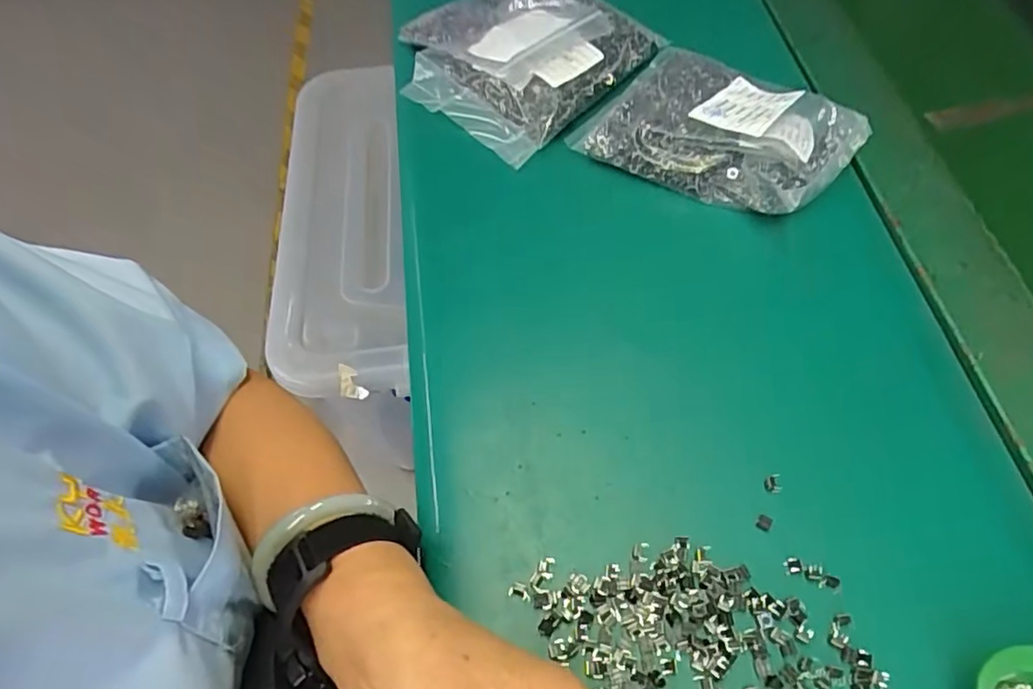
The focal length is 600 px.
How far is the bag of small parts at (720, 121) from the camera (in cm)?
39.8
